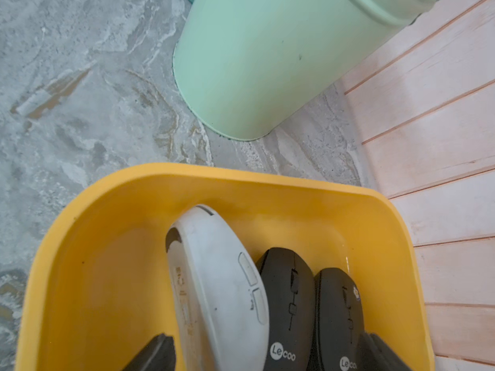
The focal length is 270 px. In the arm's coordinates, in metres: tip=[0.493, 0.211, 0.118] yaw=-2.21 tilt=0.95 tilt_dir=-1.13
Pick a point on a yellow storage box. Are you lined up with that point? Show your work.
Yellow storage box: pixel (67, 275)
Spot straight below the gripper: (226, 335)
Gap right in the image ≈ -0.066 m
Gap up in the image ≈ 0.023 m
Image right, in the arm's axes = (cos(yaw), sin(yaw)) = (cos(-2.21), sin(-2.21)) = (-0.597, -0.803)
Image up, in the arm's axes = (-sin(yaw), cos(yaw)) = (0.803, -0.597)
Move = gap right * image right + gap up * image up = -0.066 * (-0.597, -0.803) + 0.023 * (0.803, -0.597) = (0.058, 0.039) m
Target = tip + move = (0.493, 0.211) + (0.058, 0.039) = (0.551, 0.250) m
Length of the move = sqrt(0.058^2 + 0.039^2) = 0.070 m
Lined up (within 0.02 m)? 0.070 >= 0.02, so no
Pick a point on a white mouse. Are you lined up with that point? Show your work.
White mouse: pixel (216, 312)
Spot straight below the gripper: (226, 335)
Gap right in the image ≈ -0.006 m
Gap up in the image ≈ 0.009 m
Image right, in the arm's axes = (cos(yaw), sin(yaw)) = (cos(-2.21), sin(-2.21)) = (-0.597, -0.803)
Image up, in the arm's axes = (-sin(yaw), cos(yaw)) = (0.803, -0.597)
Move = gap right * image right + gap up * image up = -0.006 * (-0.597, -0.803) + 0.009 * (0.803, -0.597) = (0.011, -0.001) m
Target = tip + move = (0.493, 0.211) + (0.011, -0.001) = (0.504, 0.210) m
Length of the move = sqrt(0.011^2 + (-0.001)^2) = 0.011 m
Lined up (within 0.02 m)? 0.011 < 0.02, so yes
